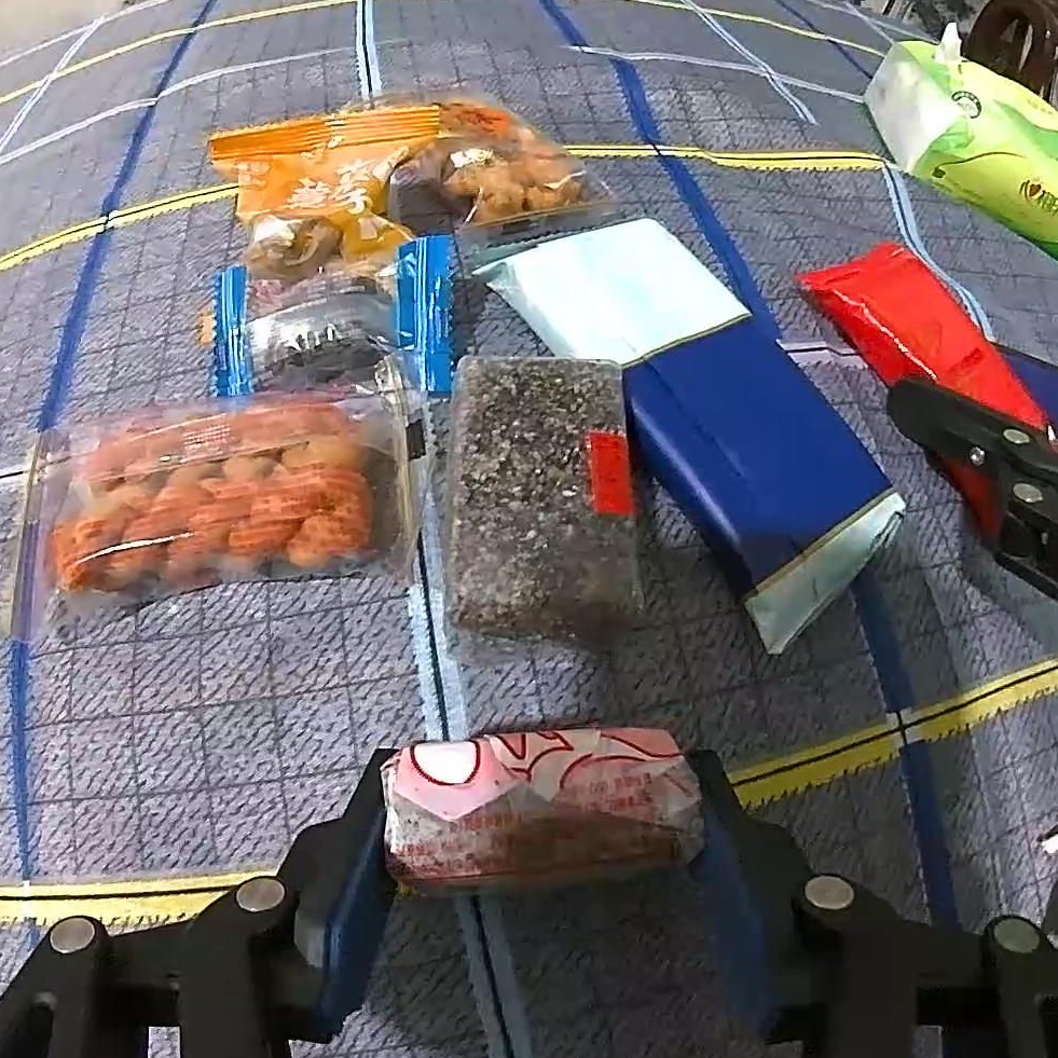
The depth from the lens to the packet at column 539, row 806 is 9.7 cm.
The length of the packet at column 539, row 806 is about 4.9 cm.
